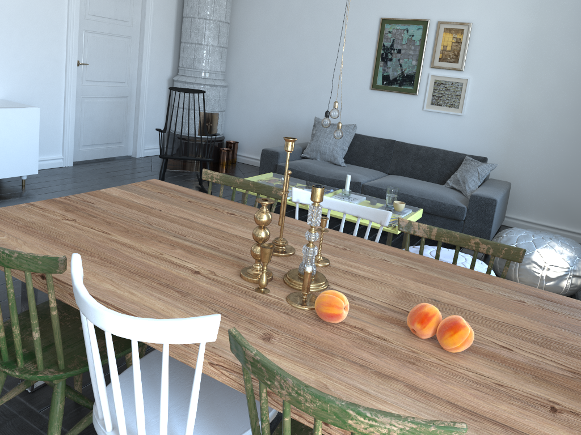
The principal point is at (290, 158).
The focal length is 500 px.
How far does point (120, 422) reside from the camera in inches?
45.2

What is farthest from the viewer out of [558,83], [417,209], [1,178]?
[417,209]

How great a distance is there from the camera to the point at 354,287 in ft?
5.06

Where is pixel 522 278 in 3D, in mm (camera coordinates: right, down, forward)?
(1623, 846, 3490)

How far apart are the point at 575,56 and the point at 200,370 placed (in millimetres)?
4933

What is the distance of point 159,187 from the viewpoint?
240 cm

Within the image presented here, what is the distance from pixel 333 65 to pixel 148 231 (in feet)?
15.0

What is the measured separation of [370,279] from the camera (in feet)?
5.31

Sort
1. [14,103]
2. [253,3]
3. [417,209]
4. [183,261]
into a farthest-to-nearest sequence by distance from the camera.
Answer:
[417,209] → [14,103] → [253,3] → [183,261]

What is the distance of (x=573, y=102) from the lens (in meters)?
4.82

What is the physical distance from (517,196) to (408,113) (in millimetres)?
1433

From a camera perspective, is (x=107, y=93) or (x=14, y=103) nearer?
(x=107, y=93)

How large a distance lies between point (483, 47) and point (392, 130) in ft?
4.26

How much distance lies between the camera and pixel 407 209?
12.0 metres

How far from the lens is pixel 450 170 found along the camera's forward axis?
16.5ft

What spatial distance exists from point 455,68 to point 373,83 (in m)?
0.93

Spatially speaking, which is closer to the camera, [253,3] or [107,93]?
[107,93]

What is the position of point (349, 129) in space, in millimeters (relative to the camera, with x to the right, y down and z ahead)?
(649, -307, 5465)

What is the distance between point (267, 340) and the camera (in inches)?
46.5

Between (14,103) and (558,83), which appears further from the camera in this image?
(14,103)

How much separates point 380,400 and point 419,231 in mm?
1006

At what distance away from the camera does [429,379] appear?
1.11 meters

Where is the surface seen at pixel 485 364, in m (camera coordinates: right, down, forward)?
(0.47, 0.50, 1.20)
